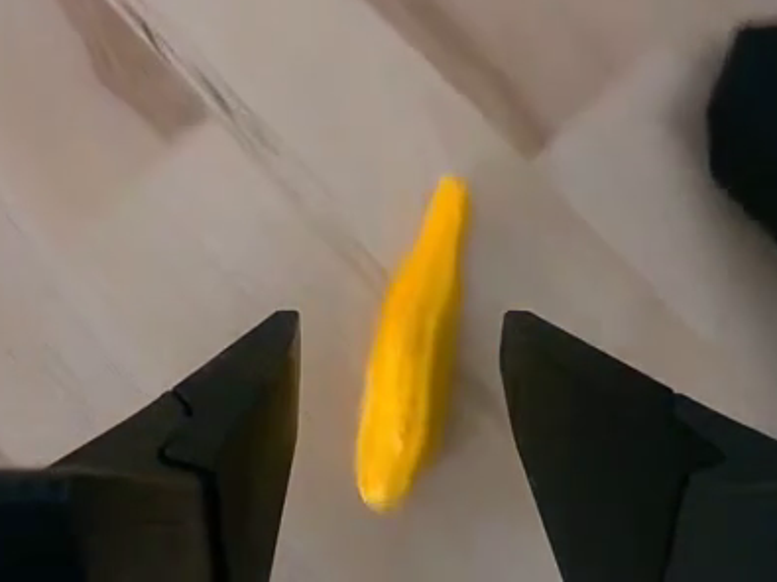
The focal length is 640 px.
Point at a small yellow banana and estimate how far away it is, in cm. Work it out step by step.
Pixel: (414, 347)
Edge pixels: (386, 509), (441, 180)
Size in the image = sqrt((441 - 386)^2 + (509 - 180)^2) = 334 px
Actual size: about 6.7 cm
Distance from the camera = focal length * actual size / size in the image = 640 * 6.7 / 334 = 12.8 cm
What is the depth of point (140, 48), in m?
0.14
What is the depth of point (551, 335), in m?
0.10
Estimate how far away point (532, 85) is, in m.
0.14
